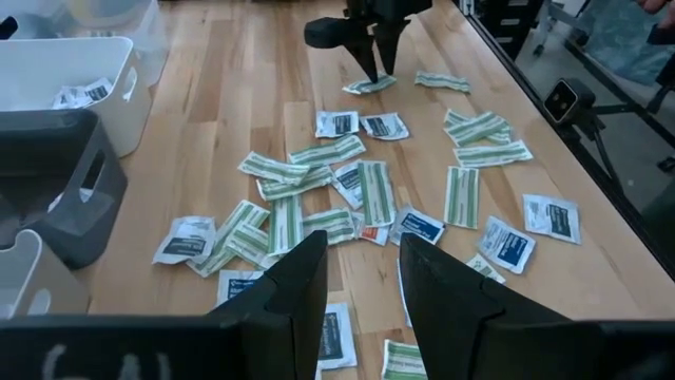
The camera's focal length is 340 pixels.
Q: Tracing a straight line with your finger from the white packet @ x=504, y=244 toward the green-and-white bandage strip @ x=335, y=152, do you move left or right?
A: left
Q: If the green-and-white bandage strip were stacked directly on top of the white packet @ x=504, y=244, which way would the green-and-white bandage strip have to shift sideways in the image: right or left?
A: right
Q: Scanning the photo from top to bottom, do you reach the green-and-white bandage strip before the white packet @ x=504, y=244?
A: yes
